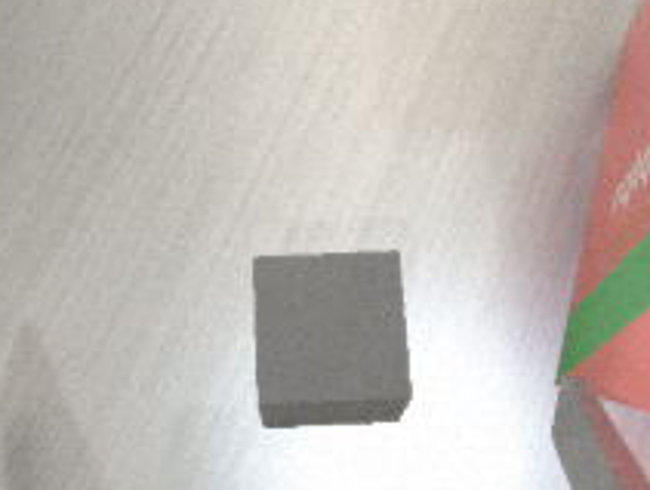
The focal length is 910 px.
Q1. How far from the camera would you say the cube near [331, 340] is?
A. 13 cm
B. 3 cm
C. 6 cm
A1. A

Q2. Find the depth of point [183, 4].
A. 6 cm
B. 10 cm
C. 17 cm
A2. C

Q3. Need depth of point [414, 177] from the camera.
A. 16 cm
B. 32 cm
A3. A

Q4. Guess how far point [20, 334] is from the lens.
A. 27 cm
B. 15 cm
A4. B

